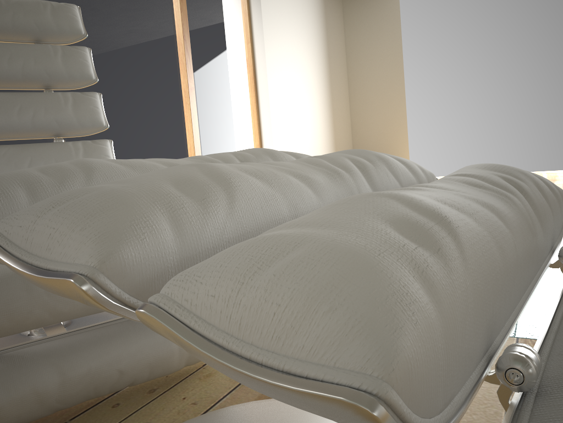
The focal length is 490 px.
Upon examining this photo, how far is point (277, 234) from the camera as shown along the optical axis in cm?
23

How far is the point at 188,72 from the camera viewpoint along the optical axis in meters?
3.77

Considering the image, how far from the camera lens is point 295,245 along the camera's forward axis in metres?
0.22

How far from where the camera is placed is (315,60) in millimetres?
5530

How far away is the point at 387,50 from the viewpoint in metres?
6.09

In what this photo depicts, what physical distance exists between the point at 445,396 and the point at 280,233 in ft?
0.33

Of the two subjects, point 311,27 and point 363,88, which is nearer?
point 311,27

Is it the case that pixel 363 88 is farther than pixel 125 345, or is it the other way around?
pixel 363 88

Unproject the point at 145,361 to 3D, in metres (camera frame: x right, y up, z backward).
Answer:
(-0.25, -0.30, -0.89)

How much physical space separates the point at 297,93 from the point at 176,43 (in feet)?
5.61

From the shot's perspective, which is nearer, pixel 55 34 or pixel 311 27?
pixel 55 34

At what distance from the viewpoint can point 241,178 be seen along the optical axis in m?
0.37

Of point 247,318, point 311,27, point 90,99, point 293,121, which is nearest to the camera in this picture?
point 247,318

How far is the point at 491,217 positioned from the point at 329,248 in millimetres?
171

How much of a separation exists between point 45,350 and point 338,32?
592cm

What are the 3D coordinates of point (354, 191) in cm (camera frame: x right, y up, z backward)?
(7, 0, -49)

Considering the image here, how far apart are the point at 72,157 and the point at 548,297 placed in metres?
1.34

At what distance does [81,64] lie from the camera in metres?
1.49

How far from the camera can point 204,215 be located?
32 cm

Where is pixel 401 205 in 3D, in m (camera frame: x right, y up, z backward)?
(0.07, 0.00, -0.28)

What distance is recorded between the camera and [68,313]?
0.80 meters

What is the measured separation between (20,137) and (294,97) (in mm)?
3847

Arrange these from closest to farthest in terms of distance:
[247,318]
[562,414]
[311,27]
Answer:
[247,318] → [562,414] → [311,27]
